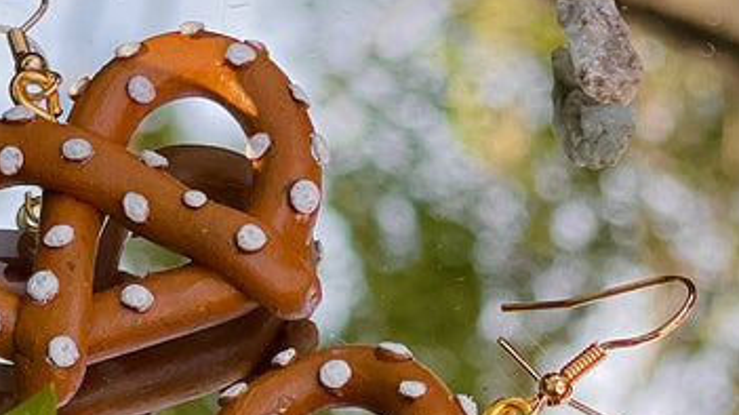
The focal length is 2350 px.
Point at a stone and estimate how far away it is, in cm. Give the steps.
Position in the image: (586, 121)
Endpoints: (552, 53), (613, 165)
Apparent span = √((613 − 552)² + (165 − 53)²) = 128 px
Physical span ≈ 1.0 cm
Distance from the camera = focal length × physical span ÷ apparent span = 2350 × 1.0 ÷ 128 = 18.4 cm
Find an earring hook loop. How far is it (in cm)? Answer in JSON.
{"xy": [567, 378], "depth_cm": 17.2}
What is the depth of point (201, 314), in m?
0.17
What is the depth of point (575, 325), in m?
0.18
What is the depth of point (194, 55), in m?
0.17
